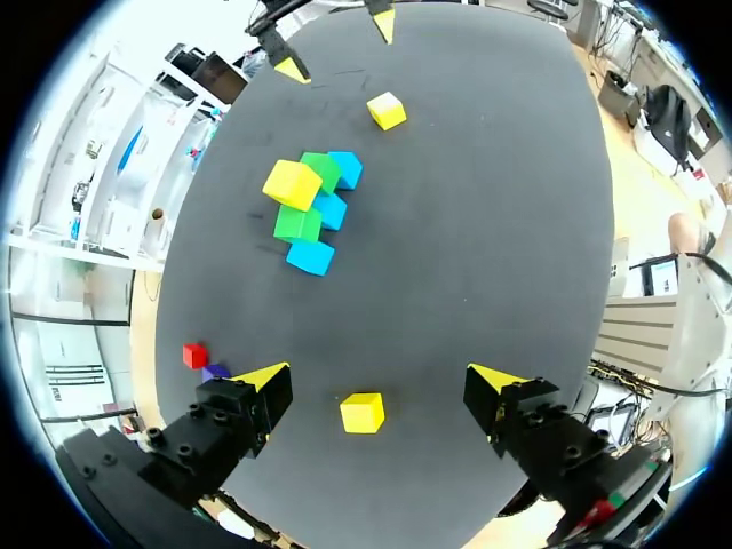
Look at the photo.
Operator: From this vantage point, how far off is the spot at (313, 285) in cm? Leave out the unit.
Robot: 24.4
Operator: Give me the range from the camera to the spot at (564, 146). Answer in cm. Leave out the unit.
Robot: 18.0
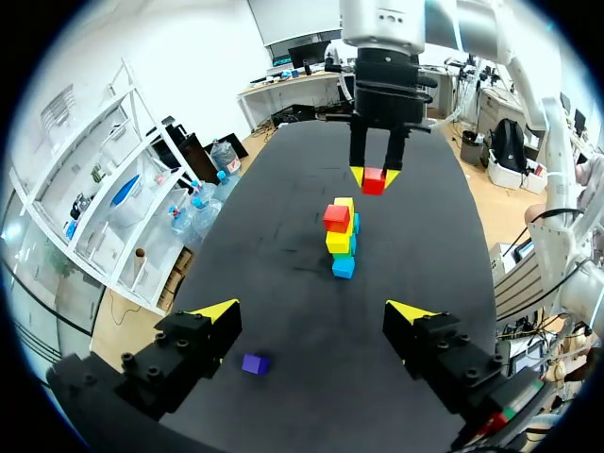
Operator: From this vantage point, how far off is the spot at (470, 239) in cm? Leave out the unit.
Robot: 31.2
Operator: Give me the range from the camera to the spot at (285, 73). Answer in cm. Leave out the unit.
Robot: 202.7
